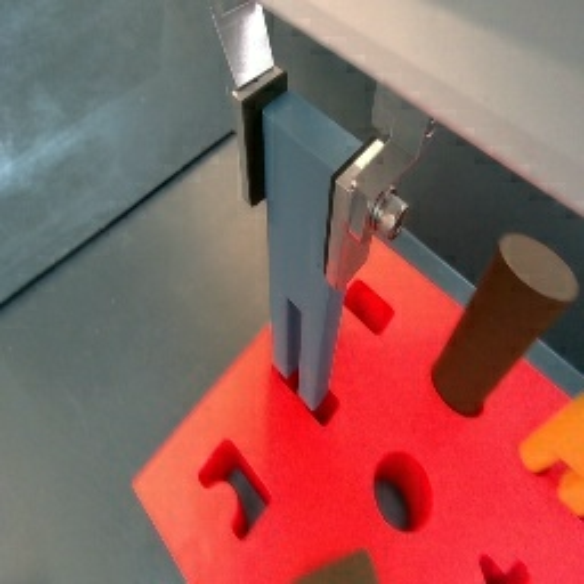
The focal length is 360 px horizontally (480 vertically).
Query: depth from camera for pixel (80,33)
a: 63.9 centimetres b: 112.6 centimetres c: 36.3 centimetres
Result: c
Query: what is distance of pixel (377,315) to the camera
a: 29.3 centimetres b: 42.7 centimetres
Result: a
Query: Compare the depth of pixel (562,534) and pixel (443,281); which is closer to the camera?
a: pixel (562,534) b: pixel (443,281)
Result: a
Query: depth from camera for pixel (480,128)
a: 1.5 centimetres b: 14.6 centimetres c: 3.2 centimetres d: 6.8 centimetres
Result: d
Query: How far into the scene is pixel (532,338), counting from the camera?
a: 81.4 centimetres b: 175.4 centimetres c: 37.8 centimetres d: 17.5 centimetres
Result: d
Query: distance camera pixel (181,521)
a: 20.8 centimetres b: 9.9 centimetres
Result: a
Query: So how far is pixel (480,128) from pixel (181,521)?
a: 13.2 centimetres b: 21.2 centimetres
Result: b
